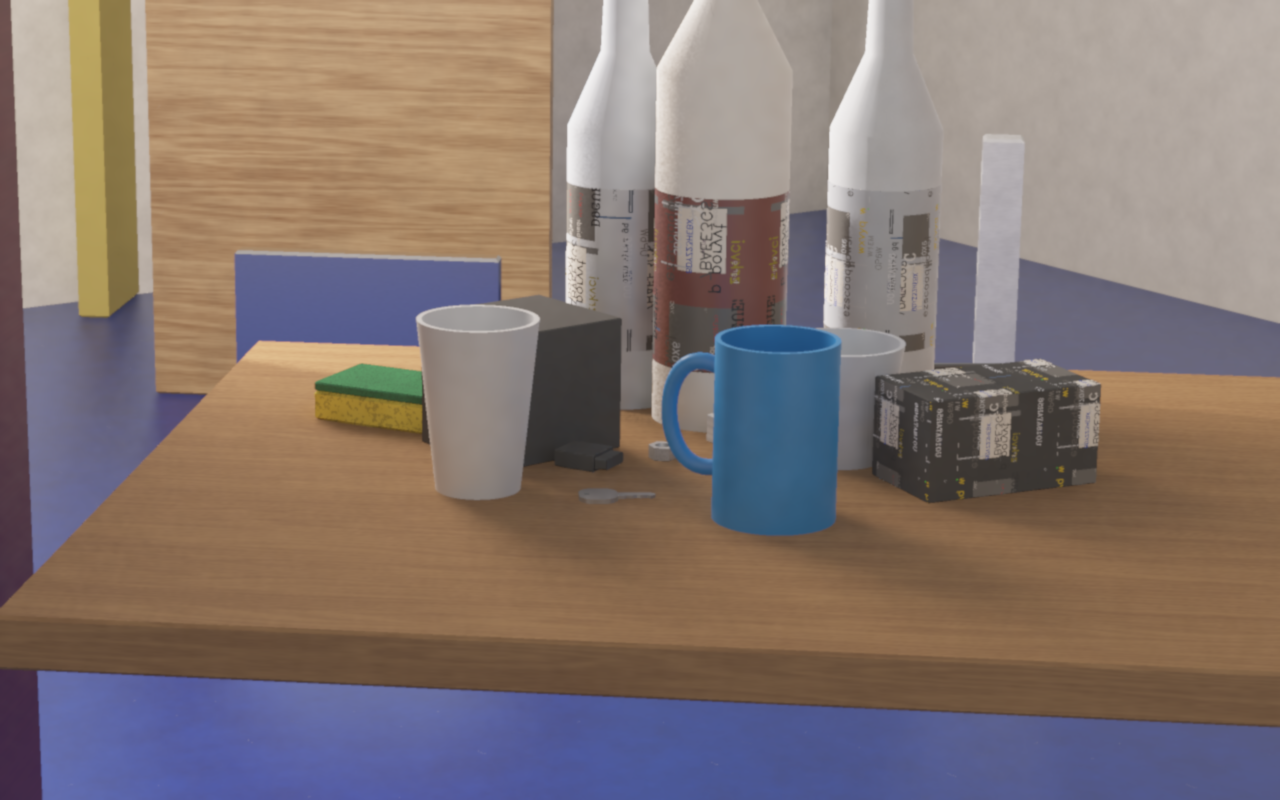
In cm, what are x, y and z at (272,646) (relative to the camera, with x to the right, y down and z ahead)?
(-19.1, 12.8, 149.9)

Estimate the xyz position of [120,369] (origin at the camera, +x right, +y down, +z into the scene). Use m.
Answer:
(-0.836, -0.049, 4.643)

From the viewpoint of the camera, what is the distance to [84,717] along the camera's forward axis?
10.253 feet

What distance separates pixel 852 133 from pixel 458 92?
2469 mm

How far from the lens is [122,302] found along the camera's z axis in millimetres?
5080

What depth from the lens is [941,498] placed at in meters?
1.74

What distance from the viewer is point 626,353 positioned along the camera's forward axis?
193.4cm

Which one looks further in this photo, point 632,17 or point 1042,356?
point 1042,356

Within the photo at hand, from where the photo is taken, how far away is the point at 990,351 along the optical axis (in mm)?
3884

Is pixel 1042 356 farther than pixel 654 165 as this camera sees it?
Yes

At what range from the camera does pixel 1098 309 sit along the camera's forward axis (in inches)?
203.97

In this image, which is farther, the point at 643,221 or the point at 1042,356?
the point at 1042,356

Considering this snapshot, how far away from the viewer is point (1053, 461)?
1.77 meters

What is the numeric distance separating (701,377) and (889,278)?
0.15 metres

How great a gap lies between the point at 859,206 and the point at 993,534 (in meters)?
0.33

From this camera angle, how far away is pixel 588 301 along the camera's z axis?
1.93 meters

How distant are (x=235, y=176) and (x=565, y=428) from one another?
2666mm
